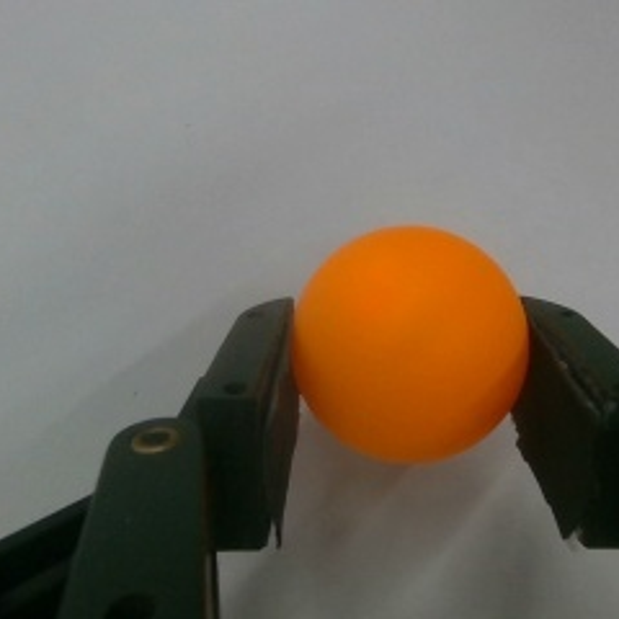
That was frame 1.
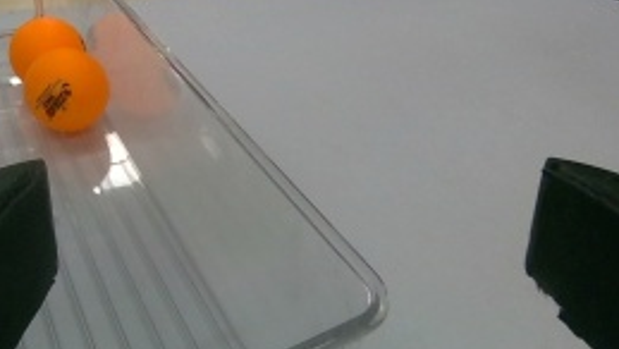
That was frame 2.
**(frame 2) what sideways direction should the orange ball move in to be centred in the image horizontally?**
right

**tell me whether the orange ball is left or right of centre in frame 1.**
right

